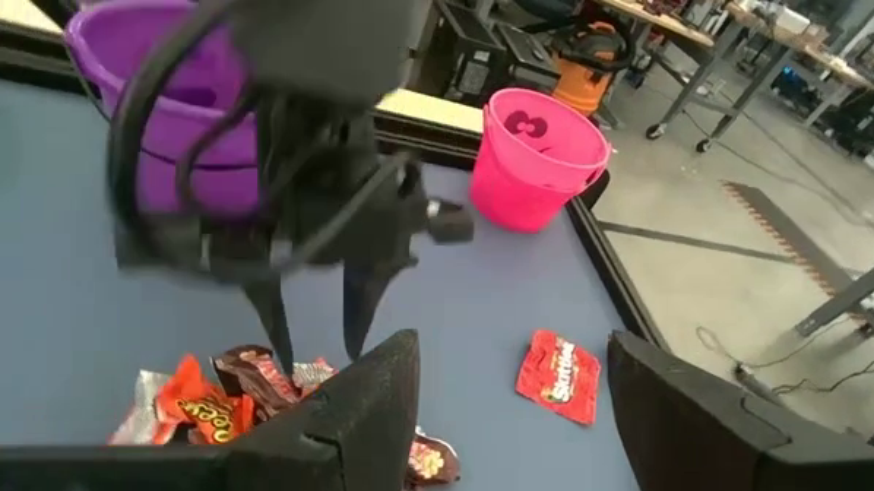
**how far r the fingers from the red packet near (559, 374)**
I'd put it at 33.0 centimetres.

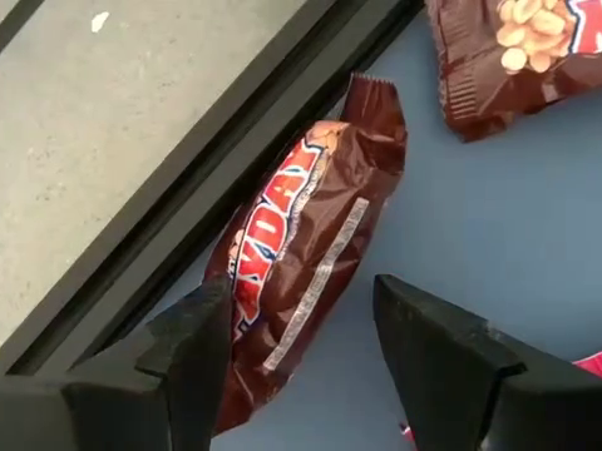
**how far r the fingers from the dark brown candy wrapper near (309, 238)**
I'd put it at 2.5 centimetres.

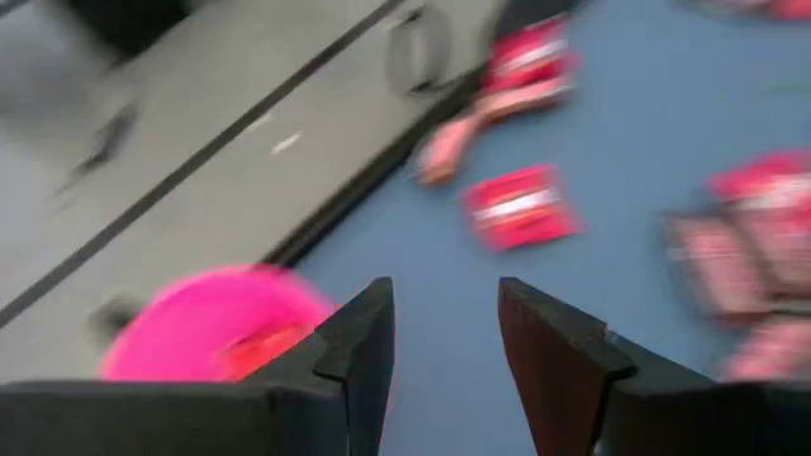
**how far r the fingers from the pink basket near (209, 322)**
I'd put it at 23.9 centimetres.

